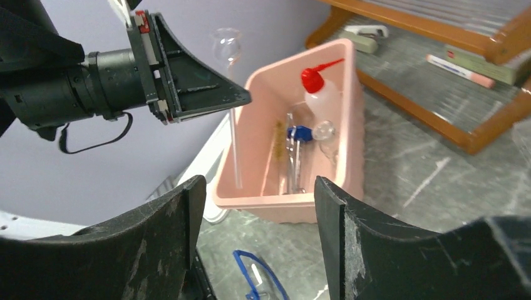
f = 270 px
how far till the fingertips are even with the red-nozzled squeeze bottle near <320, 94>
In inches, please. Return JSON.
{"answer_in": 11.1}

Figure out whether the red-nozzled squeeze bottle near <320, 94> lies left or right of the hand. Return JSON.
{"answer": "right"}

